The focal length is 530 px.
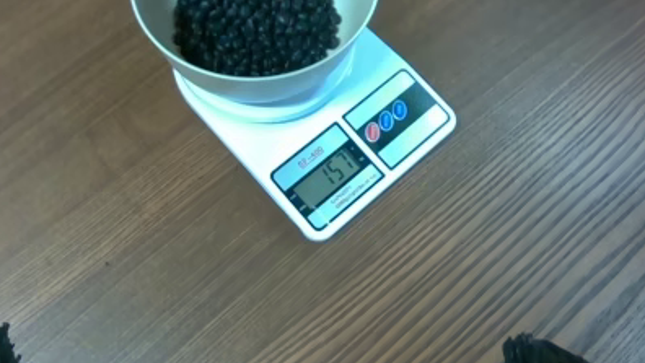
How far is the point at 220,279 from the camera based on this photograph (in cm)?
37.8

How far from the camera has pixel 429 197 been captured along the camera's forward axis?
41.2 centimetres

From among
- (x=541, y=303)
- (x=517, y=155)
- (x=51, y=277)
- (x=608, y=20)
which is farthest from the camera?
(x=608, y=20)

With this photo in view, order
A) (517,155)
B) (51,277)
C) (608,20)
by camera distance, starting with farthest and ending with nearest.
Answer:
(608,20), (517,155), (51,277)

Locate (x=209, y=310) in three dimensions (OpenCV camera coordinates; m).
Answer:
(-0.081, 0.091, 0.370)

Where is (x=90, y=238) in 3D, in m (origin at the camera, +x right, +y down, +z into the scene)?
(-0.173, 0.043, 0.380)

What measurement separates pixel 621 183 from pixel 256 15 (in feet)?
1.011

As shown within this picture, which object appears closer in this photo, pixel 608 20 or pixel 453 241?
pixel 453 241

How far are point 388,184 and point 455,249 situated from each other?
6.9 cm

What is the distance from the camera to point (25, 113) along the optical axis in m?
0.411

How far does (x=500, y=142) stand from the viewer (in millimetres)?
432

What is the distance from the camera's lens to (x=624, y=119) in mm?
449

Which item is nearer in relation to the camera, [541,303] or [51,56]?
[541,303]

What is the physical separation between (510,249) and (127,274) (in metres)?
0.281

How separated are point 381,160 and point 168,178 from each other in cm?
16.3

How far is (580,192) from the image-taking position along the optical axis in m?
0.423

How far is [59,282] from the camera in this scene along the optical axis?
0.368 meters

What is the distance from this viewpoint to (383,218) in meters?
0.403

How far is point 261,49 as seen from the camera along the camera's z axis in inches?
14.99

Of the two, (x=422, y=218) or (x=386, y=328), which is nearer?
(x=386, y=328)

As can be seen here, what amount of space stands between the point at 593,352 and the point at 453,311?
9.9 cm

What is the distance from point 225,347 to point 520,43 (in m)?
0.348

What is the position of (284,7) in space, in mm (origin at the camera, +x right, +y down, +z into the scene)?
(-29, -129, 388)
